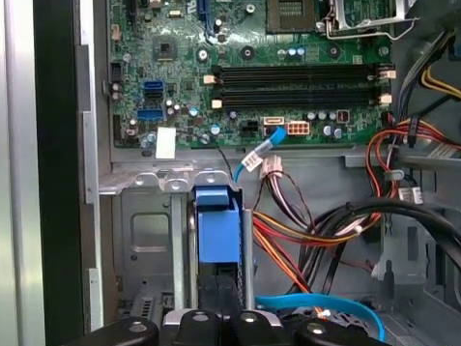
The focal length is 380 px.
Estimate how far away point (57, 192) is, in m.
0.18
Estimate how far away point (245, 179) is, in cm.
34.4
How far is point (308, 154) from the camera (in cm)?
34.3
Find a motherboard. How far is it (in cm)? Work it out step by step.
Pixel: (236, 42)
Opposite edges: (110, 30), (378, 30)
Size in the image = 378 - 110 = 268 px
Physical size ≈ 22.9 cm
Distance from the camera = focal length * physical size / size in the image = 380 * 22.9 / 268 = 32.5 cm
